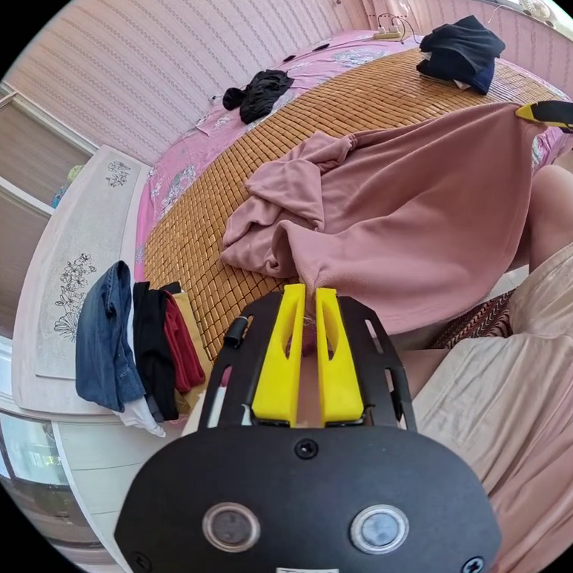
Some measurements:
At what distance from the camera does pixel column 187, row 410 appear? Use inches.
Its depth is about 17.5 in.
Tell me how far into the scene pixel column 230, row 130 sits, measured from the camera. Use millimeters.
The depth is 987 mm.
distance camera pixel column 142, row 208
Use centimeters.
125.2 cm or so.
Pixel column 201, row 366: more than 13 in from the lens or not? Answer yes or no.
Yes.
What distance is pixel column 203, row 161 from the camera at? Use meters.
It's roughly 0.995 m from the lens.
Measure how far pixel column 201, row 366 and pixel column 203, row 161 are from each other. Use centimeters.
That's roughly 103.9 cm.
